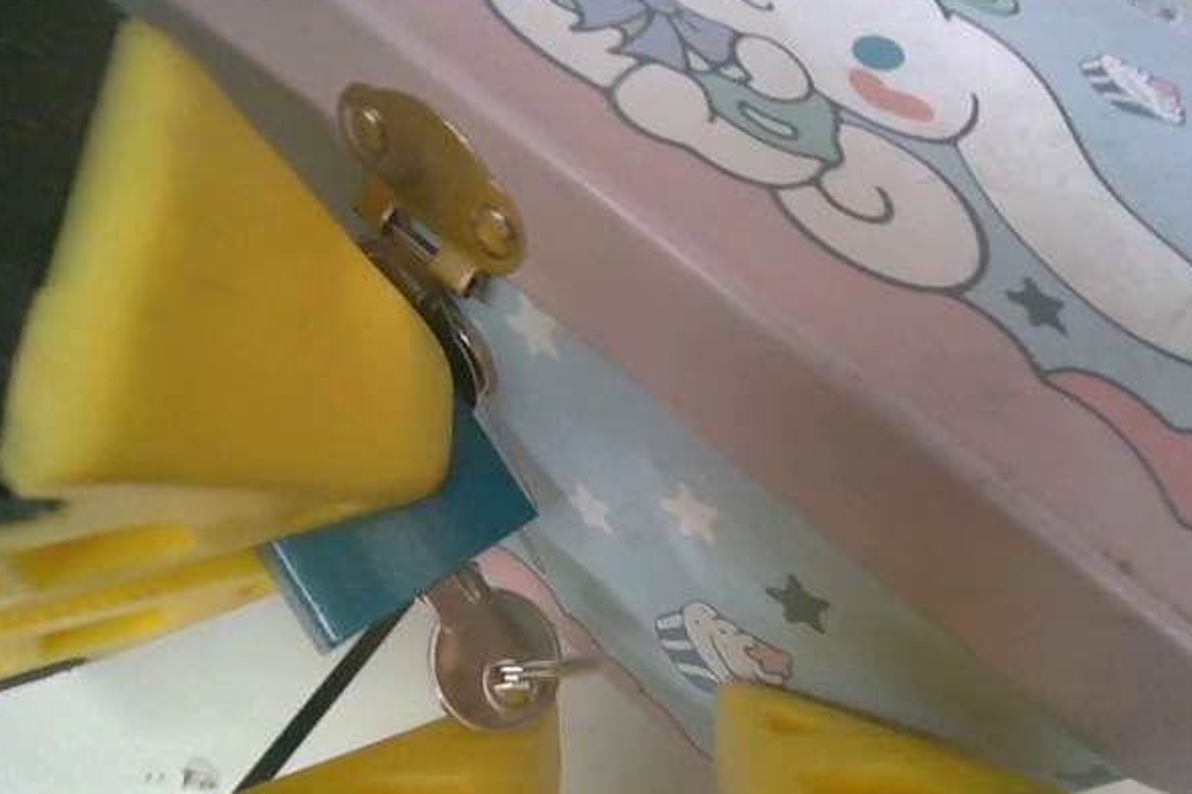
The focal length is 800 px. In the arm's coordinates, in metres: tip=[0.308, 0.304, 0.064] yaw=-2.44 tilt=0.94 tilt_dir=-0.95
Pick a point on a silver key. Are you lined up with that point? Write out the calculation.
Silver key: at (483, 651)
Spot straight below the gripper: (603, 765)
Offset right in the image: about -0.018 m
Offset up in the image: about 0.008 m
Image right, in the arm's axes = (cos(yaw), sin(yaw)) = (cos(-2.44), sin(-2.44)) = (-0.764, -0.645)
Image up, in the arm's axes = (-sin(yaw), cos(yaw)) = (0.645, -0.764)
Move = offset right * image right + offset up * image up = -0.018 * (-0.764, -0.645) + 0.008 * (0.645, -0.764) = (0.019, 0.005) m
Target = tip + move = (0.308, 0.304) + (0.019, 0.005) = (0.327, 0.309) m
Distance to move = sqrt(0.019^2 + 0.005^2) = 0.01965 m
Lined up (within 0.02 m)? 0.01965 < 0.02, so yes
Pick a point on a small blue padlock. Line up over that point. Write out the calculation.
Small blue padlock: at (390, 538)
Spot straight below the gripper: (603, 765)
Offset right in the image: about -0.027 m
Offset up in the image: about 0.015 m
Image right, in the arm's axes = (cos(yaw), sin(yaw)) = (cos(-2.44), sin(-2.44)) = (-0.764, -0.645)
Image up, in the arm's axes = (-sin(yaw), cos(yaw)) = (0.645, -0.764)
Move = offset right * image right + offset up * image up = -0.027 * (-0.764, -0.645) + 0.015 * (0.645, -0.764) = (0.030, 0.006) m
Target = tip + move = (0.308, 0.304) + (0.030, 0.006) = (0.338, 0.310) m
Distance to move = sqrt(0.030^2 + 0.006^2) = 0.031 m
Lined up before moving (within 0.02 m)? 0.031 >= 0.02, so no
